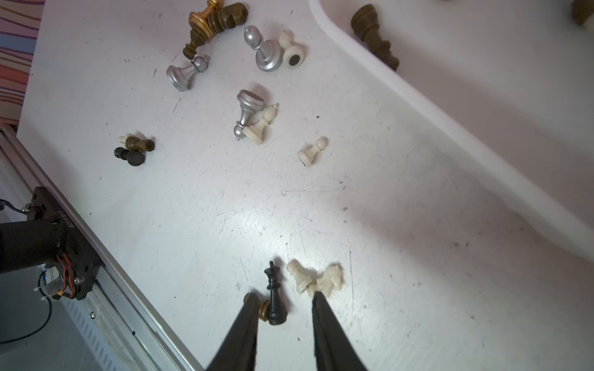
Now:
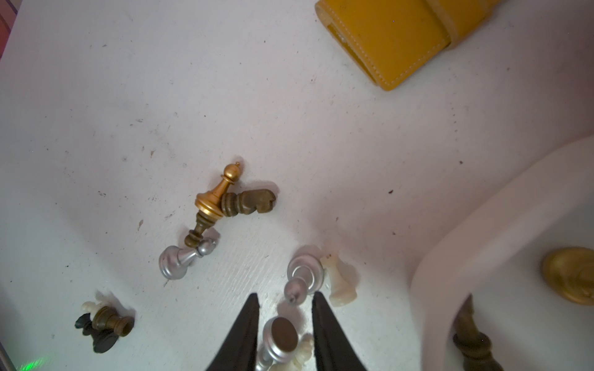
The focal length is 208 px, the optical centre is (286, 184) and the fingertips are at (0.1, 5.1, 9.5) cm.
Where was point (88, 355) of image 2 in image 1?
[124, 178]
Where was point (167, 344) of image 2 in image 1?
[178, 152]
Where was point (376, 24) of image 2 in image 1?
out of view
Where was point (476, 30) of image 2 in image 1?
out of view
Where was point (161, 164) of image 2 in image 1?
[167, 21]
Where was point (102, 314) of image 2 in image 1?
[130, 138]
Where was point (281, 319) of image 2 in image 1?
[253, 88]
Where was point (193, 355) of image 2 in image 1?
[196, 152]
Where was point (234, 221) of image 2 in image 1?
[220, 42]
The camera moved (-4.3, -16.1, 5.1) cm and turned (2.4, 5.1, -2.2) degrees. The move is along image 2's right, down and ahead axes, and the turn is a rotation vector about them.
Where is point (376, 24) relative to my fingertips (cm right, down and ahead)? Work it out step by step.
In image 1: out of view, so can't triangulate
Estimated depth ≈ 13.0 cm
Right of the camera ≈ 5.6 cm
Down from the camera ≈ -9.4 cm
Offset = (right, down, depth) - fingertips = (5.6, -9.4, 13.0) - (0.1, 5.1, 9.5) = (5.5, -14.5, 3.5) cm
Would the fingertips close on that exact spot? no
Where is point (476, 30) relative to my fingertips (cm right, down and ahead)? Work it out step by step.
In image 1: out of view, so can't triangulate
Estimated depth ≈ 12.6 cm
Right of the camera ≈ 11.5 cm
Down from the camera ≈ -8.7 cm
Offset = (right, down, depth) - fingertips = (11.5, -8.7, 12.6) - (0.1, 5.1, 9.5) = (11.4, -13.8, 3.1) cm
Would the fingertips close on that exact spot? no
